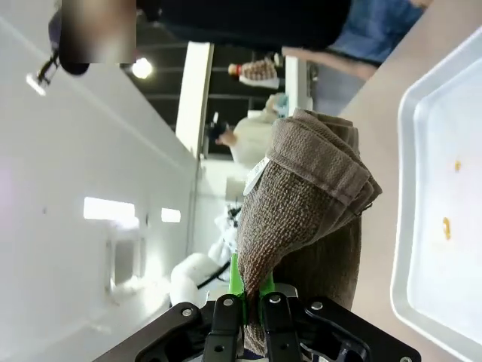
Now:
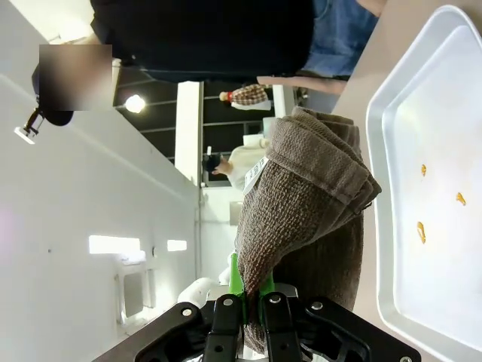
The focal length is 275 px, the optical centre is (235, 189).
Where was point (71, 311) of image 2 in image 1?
[60, 276]
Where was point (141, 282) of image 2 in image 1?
[133, 250]
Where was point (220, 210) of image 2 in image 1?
[217, 184]
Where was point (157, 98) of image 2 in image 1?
[165, 65]
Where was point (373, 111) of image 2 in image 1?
[408, 102]
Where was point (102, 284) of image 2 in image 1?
[93, 249]
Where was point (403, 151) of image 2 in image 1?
[435, 144]
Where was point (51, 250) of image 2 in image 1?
[46, 211]
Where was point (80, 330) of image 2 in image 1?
[68, 295]
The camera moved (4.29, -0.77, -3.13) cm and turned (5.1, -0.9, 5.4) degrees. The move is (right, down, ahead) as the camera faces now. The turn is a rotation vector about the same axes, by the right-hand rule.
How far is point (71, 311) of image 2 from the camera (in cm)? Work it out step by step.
In image 1: (60, 276)
Lens distortion: too large to triangulate
Depth ≈ 217.8 cm
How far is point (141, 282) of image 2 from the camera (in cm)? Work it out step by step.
In image 1: (133, 250)
Lens distortion: too large to triangulate
Depth ≈ 357.7 cm
